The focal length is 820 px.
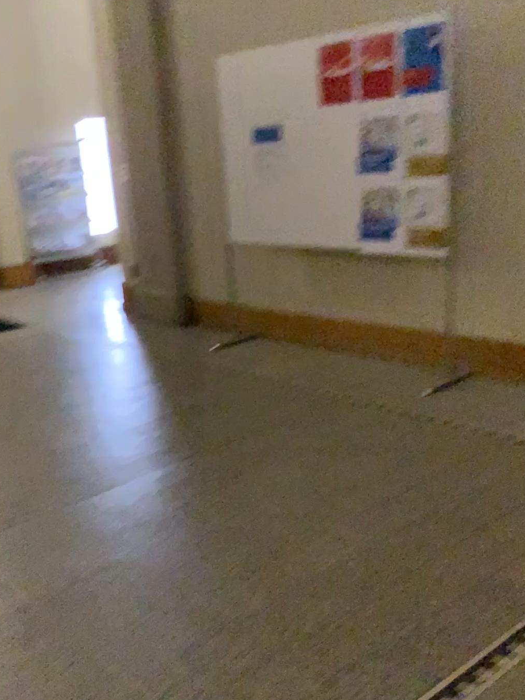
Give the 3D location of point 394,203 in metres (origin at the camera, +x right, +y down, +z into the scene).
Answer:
(0.73, -0.81, 4.62)

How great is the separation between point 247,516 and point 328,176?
8.21ft

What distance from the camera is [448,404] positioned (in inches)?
171

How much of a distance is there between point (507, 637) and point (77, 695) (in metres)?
1.20

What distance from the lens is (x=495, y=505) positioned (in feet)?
10.4

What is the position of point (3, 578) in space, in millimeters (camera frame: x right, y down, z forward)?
(-908, 804, 2817)

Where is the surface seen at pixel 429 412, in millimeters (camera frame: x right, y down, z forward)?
(859, 323, 4262)

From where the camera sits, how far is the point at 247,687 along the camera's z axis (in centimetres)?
219

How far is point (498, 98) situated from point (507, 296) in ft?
3.37

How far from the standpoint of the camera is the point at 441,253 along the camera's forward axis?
15.1 ft

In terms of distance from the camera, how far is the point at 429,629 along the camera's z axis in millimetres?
2403

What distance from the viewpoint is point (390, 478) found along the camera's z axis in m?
3.48

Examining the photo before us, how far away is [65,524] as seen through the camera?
322cm

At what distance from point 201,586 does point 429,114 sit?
2801mm

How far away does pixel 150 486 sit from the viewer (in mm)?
3542

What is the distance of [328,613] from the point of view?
2.51 metres
